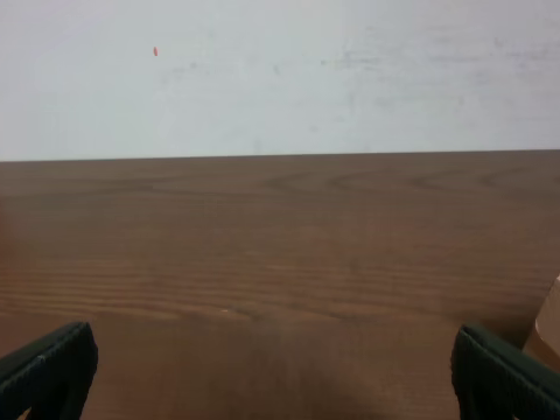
### Is it the spot at x=401, y=194 or the spot at x=336, y=291 that's closer to the camera?
The spot at x=336, y=291.

### Which is closer to where the photo was taken from, the spot at x=99, y=358 or the spot at x=286, y=113?
The spot at x=99, y=358.

### Depth to the spot at x=300, y=278, please. (Unit: mm)
365 mm.

### What distance separates the spot at x=118, y=86 from the camera? (Unit: mm)
570 mm.

### Taking depth into account, what's the distance between the spot at x=453, y=91 and the spot at x=336, y=291? (Unit: mm)
376 mm.

